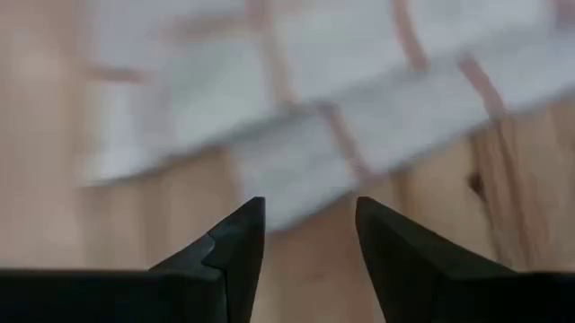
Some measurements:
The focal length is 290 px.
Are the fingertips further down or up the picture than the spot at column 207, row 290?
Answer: Up.
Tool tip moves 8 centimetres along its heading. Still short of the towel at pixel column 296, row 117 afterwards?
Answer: No.
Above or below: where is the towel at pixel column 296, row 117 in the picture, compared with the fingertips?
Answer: Above.
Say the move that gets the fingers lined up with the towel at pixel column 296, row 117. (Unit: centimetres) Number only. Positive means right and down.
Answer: [-0.6, -2.8]
